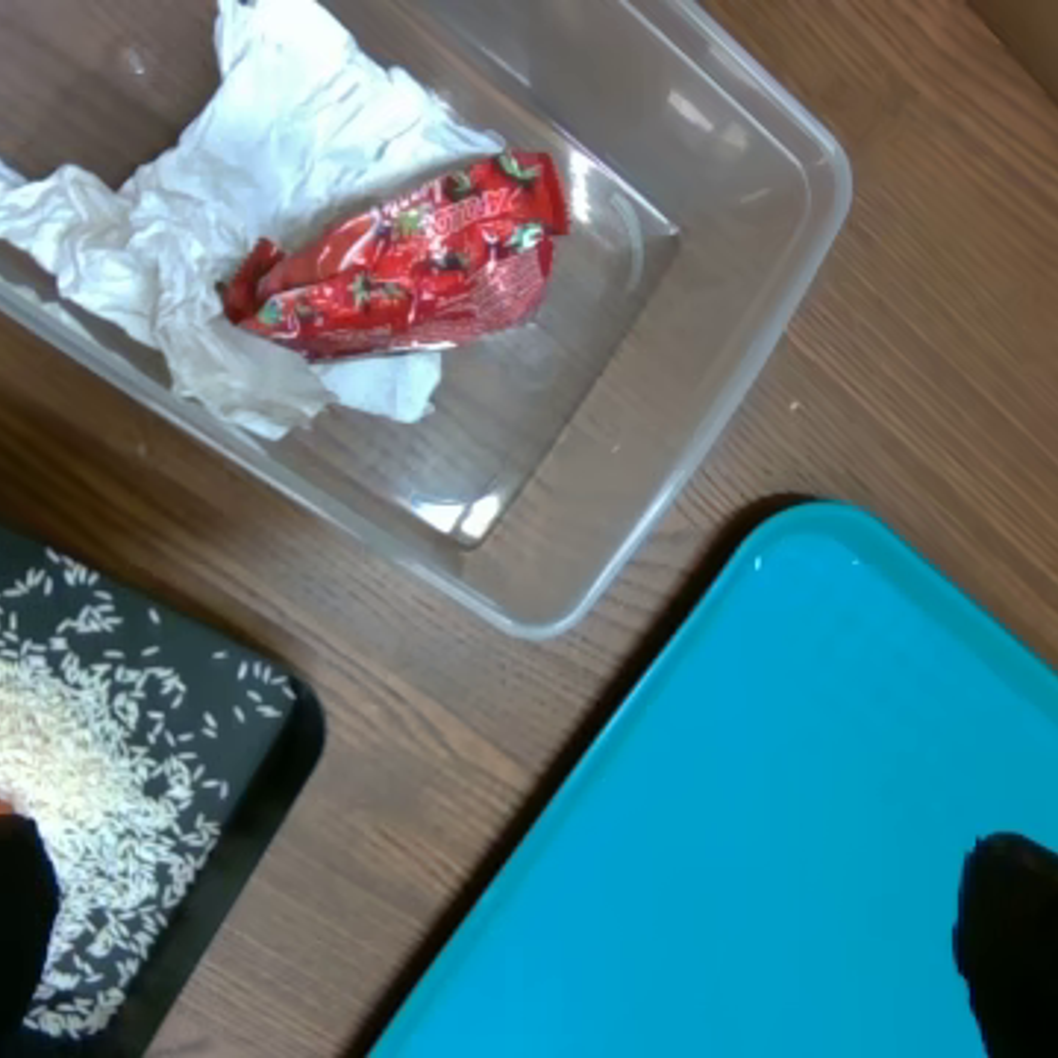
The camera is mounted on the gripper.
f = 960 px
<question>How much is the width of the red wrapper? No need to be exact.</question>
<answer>48 mm.</answer>
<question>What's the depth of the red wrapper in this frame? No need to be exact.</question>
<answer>308 mm.</answer>
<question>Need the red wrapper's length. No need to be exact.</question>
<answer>111 mm.</answer>
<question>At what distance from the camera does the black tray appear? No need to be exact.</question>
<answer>367 mm.</answer>
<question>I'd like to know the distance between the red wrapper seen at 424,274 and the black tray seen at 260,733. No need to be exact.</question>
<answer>184 mm.</answer>
